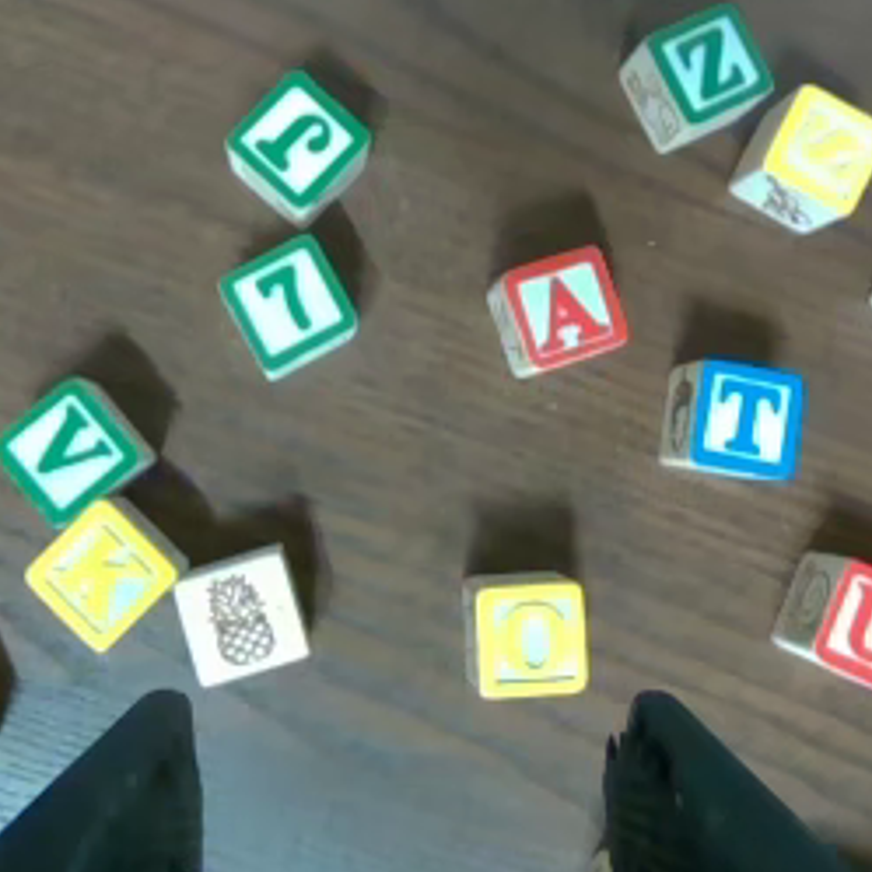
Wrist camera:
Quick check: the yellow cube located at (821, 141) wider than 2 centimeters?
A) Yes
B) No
A

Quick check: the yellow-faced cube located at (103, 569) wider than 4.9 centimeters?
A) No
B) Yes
A

